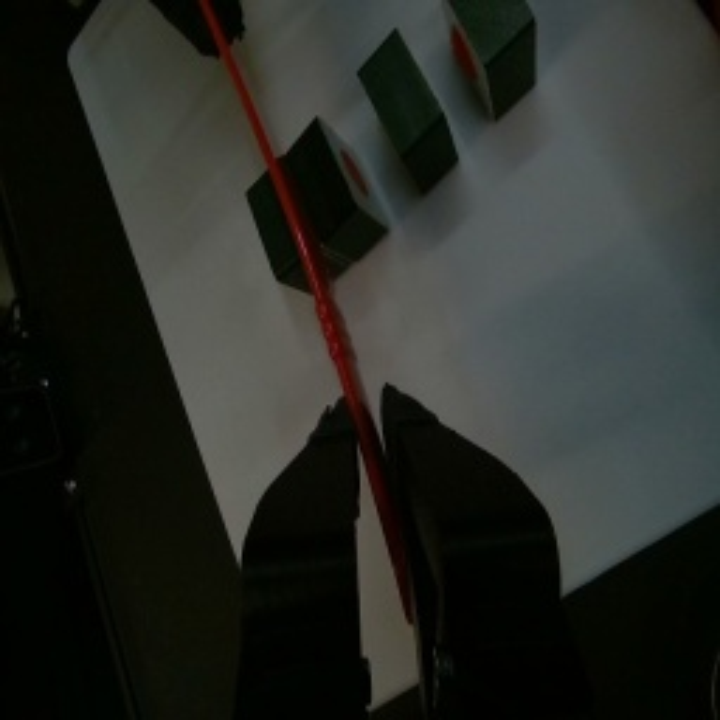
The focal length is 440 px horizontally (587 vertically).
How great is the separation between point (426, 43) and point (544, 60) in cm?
5.5

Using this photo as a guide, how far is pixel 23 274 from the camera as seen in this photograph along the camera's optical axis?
311 mm

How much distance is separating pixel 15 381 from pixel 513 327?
0.32 m

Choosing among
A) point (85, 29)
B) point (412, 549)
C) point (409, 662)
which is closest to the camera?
point (412, 549)

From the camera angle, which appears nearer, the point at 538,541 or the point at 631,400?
the point at 538,541

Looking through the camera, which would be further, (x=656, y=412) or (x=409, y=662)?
(x=409, y=662)

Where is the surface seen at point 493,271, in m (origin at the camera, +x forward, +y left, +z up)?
(0.193, -0.057, 0.029)

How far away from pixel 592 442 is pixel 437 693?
11.7 centimetres

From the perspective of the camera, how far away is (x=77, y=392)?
288 mm

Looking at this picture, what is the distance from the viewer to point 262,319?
0.23 m

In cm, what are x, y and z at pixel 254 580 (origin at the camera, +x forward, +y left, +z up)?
(7.2, 1.8, -2.7)

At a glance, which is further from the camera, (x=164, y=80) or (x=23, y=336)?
(x=23, y=336)

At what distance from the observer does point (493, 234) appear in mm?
193

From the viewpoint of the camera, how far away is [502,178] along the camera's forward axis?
0.633 ft

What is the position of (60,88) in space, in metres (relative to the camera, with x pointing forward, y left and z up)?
(0.306, 0.212, 0.143)

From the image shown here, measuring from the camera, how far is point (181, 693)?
9.85 inches

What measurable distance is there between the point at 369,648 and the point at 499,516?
0.16 meters

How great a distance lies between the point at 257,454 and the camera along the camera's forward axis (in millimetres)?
233

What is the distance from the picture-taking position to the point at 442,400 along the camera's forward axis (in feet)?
0.65

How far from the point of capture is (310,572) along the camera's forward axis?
7.2cm

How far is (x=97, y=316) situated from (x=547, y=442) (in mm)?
274

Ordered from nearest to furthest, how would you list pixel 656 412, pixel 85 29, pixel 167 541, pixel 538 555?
pixel 538 555 → pixel 656 412 → pixel 167 541 → pixel 85 29

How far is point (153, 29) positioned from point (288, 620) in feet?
0.99
